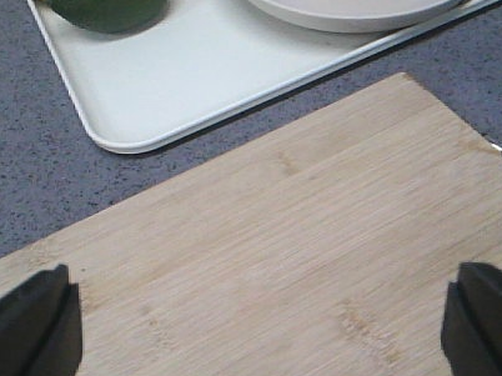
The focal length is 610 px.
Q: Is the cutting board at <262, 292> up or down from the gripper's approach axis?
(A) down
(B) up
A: (A)
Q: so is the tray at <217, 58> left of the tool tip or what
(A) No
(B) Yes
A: (B)
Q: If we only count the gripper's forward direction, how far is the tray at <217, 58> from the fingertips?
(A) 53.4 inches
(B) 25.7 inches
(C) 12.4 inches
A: (C)
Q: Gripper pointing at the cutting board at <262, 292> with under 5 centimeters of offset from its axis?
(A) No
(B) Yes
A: (A)
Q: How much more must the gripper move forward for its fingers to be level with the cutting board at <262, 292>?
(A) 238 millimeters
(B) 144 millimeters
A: (B)
